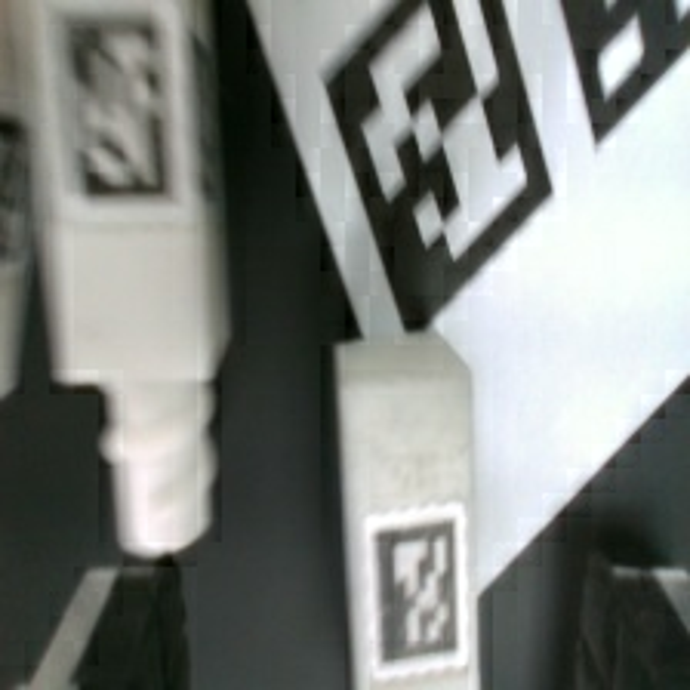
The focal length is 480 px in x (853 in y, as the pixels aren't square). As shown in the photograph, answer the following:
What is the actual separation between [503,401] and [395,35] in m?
0.069

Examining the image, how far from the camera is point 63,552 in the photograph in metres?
0.142

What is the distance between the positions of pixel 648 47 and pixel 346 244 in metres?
0.093

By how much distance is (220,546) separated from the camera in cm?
14.7

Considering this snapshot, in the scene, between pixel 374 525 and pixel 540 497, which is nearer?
pixel 374 525

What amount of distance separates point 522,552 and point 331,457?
65mm

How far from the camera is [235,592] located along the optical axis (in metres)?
0.149

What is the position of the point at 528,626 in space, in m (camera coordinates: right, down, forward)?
(0.058, 0.053, 0.160)

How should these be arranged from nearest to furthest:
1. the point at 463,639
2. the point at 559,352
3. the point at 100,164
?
the point at 100,164
the point at 463,639
the point at 559,352

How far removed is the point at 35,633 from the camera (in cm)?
14.4

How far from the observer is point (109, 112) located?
0.101 m

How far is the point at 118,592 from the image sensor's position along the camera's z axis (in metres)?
0.075

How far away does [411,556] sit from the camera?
121 millimetres

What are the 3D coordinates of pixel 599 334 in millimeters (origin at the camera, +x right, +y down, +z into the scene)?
(77, -1, 150)

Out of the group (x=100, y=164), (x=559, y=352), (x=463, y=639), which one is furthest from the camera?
(x=559, y=352)

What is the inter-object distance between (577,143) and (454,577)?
0.079 metres

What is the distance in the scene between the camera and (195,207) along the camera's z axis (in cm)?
10.5

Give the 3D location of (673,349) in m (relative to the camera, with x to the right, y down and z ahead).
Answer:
(0.102, 0.002, 0.154)

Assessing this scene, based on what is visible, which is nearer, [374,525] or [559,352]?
[374,525]

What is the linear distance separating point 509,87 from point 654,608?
9.1cm

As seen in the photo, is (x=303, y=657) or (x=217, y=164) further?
(x=303, y=657)

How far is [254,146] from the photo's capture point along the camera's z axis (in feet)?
0.437

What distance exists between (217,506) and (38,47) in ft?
0.264
